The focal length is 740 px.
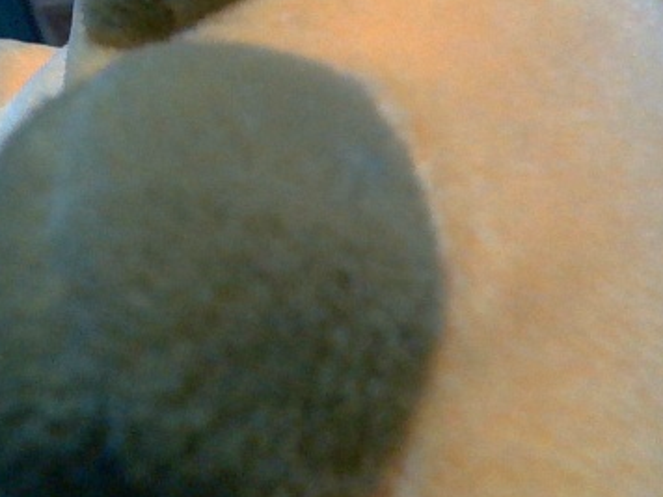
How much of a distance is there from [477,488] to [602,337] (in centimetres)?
1.4

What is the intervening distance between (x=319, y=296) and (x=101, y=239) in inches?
0.55

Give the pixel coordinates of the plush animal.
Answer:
(591,196)

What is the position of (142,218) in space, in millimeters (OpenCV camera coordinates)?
(-12, -2, 46)

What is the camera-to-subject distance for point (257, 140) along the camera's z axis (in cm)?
4.8

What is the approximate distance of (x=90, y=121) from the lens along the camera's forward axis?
49 millimetres

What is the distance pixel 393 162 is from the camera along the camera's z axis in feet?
0.173

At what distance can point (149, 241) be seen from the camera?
4.5 centimetres

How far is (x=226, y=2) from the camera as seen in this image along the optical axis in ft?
0.204

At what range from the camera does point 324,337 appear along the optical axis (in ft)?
0.159

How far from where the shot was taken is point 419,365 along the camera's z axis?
0.052 meters

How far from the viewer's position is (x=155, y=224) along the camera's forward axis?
0.150 ft

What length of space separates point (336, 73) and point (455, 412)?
0.026 metres

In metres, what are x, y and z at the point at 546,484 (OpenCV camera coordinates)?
(0.014, 0.016, 0.050)
